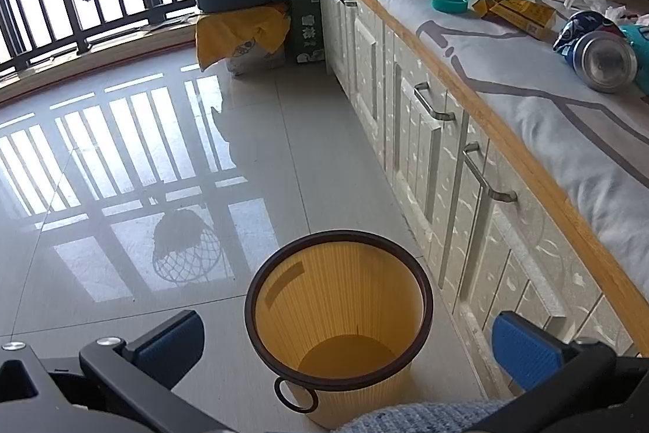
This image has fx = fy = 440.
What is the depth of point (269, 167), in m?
1.209
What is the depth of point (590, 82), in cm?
36.5
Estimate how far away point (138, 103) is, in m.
1.581
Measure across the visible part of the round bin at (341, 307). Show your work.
Physical size ≈ 23.7 cm
Opposite edges: (260, 356), (430, 287)
Size in the image = √((430 - 260)² + (356 - 287)²) = 183 px
